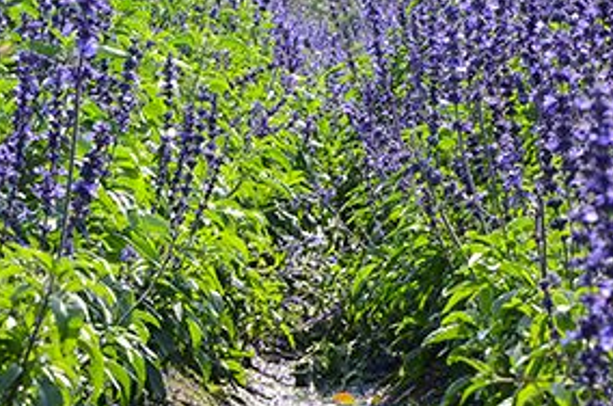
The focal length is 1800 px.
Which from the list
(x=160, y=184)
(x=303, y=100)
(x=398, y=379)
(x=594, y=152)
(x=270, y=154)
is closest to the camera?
(x=594, y=152)

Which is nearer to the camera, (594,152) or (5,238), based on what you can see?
(594,152)

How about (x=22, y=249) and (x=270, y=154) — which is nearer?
(x=22, y=249)

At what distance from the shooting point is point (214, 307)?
11.3 m

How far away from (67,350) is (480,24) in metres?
4.11

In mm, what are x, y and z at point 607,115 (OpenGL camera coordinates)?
(805, 235, -4795)

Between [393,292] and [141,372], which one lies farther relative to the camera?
[393,292]

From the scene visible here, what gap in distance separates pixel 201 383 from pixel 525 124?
2738 millimetres

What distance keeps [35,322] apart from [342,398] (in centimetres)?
507

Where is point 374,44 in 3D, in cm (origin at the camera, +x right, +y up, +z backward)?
(50, 117, -1331)

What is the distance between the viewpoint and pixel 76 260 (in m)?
7.26

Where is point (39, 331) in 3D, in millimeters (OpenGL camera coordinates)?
(-1013, -491, -6983)

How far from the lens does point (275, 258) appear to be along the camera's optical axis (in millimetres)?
15076

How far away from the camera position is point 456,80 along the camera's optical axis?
10.9 metres

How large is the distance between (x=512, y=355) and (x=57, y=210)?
7.41ft

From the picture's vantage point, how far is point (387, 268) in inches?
498

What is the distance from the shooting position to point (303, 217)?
53.4ft

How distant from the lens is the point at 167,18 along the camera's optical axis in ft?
50.3

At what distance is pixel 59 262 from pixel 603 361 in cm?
231

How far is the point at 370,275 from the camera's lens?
13.1 metres

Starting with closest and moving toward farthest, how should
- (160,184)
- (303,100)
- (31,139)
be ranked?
(31,139) → (160,184) → (303,100)

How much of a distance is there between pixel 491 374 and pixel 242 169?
18.0ft

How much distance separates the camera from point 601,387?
5.82 meters
